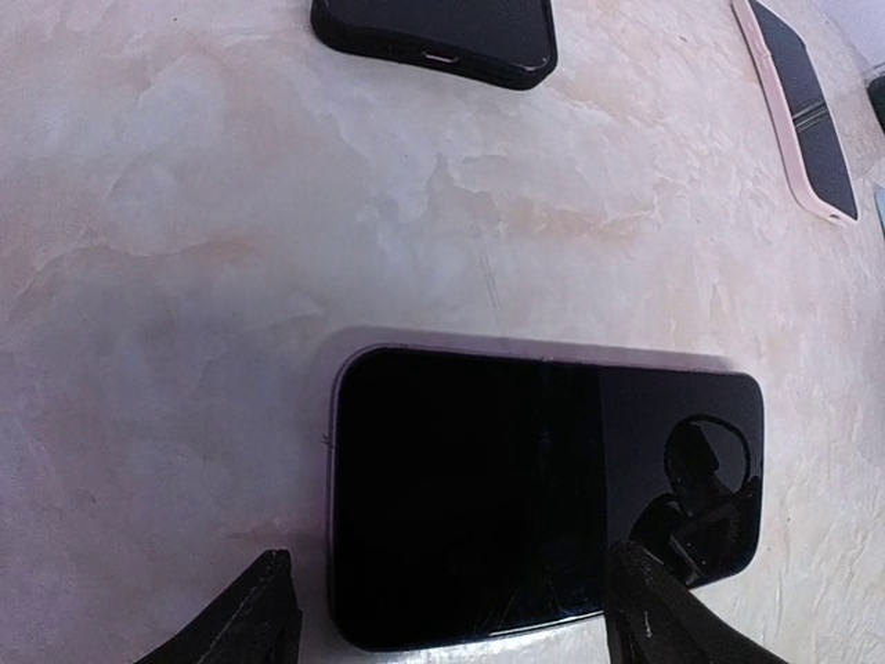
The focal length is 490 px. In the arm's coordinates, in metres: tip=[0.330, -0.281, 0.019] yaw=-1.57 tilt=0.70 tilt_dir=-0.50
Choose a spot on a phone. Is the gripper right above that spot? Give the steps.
Phone: at (499, 42)
Going straight down, the gripper lands at: (435, 562)
Offset right in the image ≈ 0.020 m
Offset up in the image ≈ 0.139 m
Image right, in the arm's axes = (cos(yaw), sin(yaw)) = (cos(-1.57), sin(-1.57)) = (0.001, -1.000)
Image up, in the arm's axes = (-sin(yaw), cos(yaw)) = (1.000, 0.001)
Move = offset right × image right + offset up × image up = 0.020 × (0.001, -1.000) + 0.139 × (1.000, 0.001) = (0.139, -0.020) m
Target = tip + move = (0.330, -0.281) + (0.139, -0.020) = (0.469, -0.301) m
Distance to move = √(0.139² + (-0.020)²) = 0.140 m
Lined up (within 0.02 m)? 0.140 ≥ 0.02, so no
